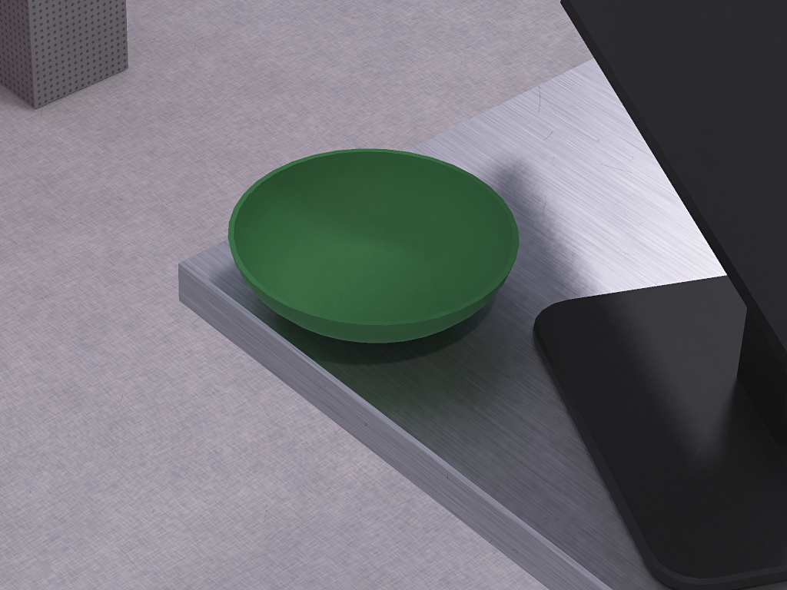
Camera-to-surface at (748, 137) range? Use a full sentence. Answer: The estimated depth of the surface at (748, 137) from the camera is 1.27 m.
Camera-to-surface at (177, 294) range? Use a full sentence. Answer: The estimated depth of the surface at (177, 294) from the camera is 2.62 m.
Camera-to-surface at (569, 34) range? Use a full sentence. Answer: The estimated depth of the surface at (569, 34) from the camera is 3.02 m.
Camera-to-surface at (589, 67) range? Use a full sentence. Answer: The estimated depth of the surface at (589, 67) from the camera is 1.59 m.
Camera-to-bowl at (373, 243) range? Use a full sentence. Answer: The estimated depth of the bowl at (373, 243) from the camera is 1.44 m.
